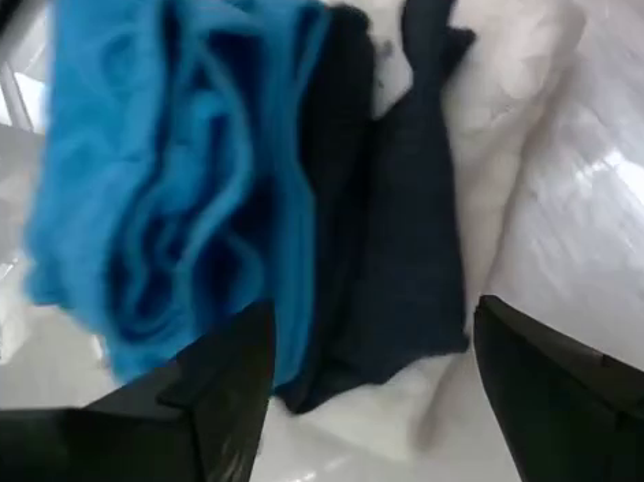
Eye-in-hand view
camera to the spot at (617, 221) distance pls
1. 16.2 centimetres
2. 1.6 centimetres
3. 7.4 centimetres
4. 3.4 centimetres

1. 16.2 centimetres

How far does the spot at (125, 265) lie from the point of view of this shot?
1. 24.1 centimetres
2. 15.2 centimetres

2. 15.2 centimetres

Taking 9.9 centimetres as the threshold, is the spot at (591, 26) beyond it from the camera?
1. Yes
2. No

1. Yes

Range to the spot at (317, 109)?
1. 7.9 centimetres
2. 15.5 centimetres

2. 15.5 centimetres

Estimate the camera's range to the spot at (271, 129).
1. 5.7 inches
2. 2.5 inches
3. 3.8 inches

1. 5.7 inches

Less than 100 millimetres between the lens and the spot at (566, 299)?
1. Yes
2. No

2. No

